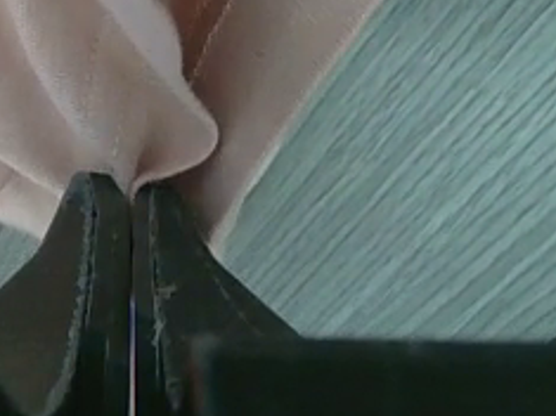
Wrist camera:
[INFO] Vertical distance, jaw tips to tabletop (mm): 57
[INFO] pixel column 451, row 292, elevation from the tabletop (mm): 0
